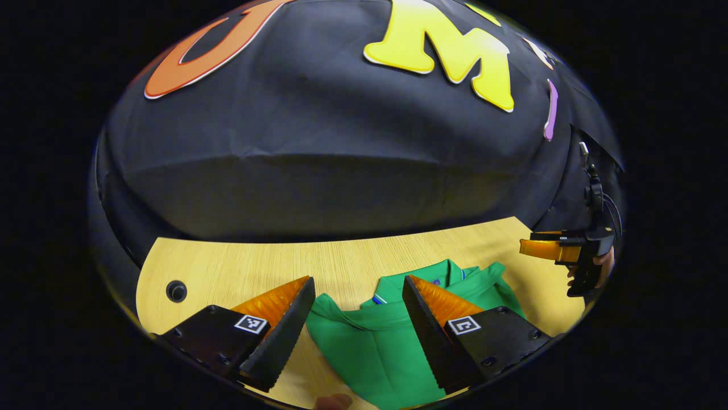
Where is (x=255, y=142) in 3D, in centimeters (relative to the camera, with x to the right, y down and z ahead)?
(-14.1, -9.8, 19.1)

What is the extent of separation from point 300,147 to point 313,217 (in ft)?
0.420

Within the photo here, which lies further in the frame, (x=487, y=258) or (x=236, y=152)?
(x=487, y=258)

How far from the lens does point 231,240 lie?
267 millimetres

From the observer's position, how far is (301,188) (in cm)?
24.9

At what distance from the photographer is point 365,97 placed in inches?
7.71

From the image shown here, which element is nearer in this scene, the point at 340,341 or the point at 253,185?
the point at 340,341

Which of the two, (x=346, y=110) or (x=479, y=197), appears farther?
(x=479, y=197)

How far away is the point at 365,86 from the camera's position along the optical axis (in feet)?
0.611

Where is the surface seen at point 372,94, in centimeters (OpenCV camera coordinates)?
(1.1, -17.2, 19.5)

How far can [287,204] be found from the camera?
0.258 m

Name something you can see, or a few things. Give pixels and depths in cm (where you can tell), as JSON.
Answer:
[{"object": "green shirt", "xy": [381, 347]}, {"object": "pale wood-grain tabletop", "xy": [352, 264], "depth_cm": 27.5}, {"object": "wooden bench", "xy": [239, 268], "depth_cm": 22.3}]

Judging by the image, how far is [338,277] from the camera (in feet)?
0.822

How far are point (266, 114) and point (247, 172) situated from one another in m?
0.093

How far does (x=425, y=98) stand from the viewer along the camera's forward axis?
0.212m

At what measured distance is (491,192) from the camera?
1.216 ft

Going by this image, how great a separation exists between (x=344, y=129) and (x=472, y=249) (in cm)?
35.1

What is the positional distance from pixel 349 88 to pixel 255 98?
0.122 meters
